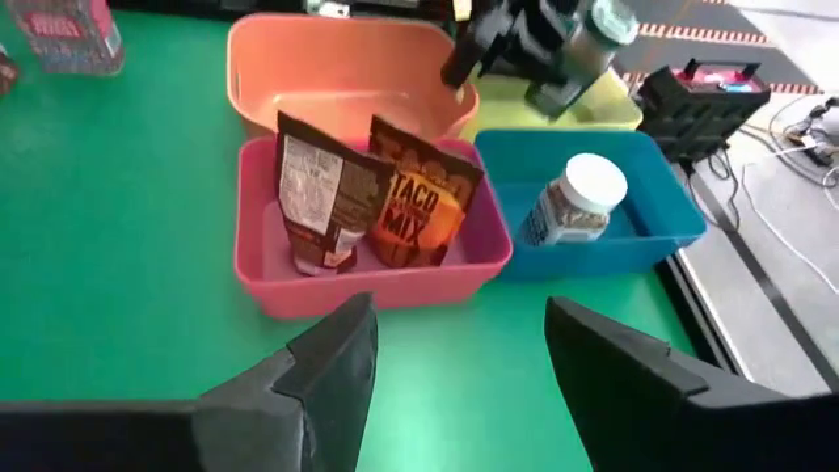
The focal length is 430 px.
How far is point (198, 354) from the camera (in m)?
0.285
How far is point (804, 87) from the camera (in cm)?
270.1
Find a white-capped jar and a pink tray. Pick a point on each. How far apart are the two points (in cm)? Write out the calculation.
White-capped jar: pixel (581, 196), depth ≈ 28.8 cm
Pink tray: pixel (295, 295), depth ≈ 27.4 cm
Offset across the image ≈ 20.0 cm
Depth offset = 28.8 − 27.4 = 1.4 cm
Straight-line distance = √(offset across the image² + depth offset²) = √(20.0² + 1.4²) = 20.0 cm
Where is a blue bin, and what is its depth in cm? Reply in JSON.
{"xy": [657, 223], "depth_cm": 40.3}
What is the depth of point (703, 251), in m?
1.681
